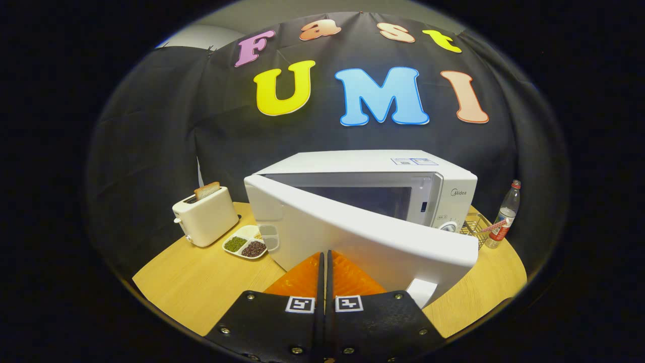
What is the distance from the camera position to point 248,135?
664mm

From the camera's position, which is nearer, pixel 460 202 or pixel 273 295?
pixel 273 295

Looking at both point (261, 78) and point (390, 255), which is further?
point (261, 78)

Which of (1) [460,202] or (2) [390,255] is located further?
(1) [460,202]

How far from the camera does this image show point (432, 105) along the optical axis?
45.4cm

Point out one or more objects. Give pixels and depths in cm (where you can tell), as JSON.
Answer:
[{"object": "wire basket", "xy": [475, 227]}, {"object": "wooden table", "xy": [202, 287]}, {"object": "white microwave", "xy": [352, 162]}, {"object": "white divided plate", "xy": [243, 242], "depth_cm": 42.3}, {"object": "plastic bottle", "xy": [505, 213]}, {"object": "cream toaster", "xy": [205, 217], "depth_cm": 39.4}]

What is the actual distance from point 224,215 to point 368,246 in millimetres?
530

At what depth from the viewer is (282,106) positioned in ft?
1.98

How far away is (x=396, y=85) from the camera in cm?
47.2

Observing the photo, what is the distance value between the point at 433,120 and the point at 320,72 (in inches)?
19.75

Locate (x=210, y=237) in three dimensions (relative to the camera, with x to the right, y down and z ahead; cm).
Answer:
(-36.9, 18.1, 40.7)

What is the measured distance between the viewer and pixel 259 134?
658 millimetres

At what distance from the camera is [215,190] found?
455 mm

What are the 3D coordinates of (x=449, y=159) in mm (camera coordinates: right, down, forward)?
(467, -127, 495)

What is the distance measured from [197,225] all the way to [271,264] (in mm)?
258

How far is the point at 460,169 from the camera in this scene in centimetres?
21.5

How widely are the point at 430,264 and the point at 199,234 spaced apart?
1.783 feet

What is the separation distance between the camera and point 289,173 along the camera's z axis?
25.3 cm
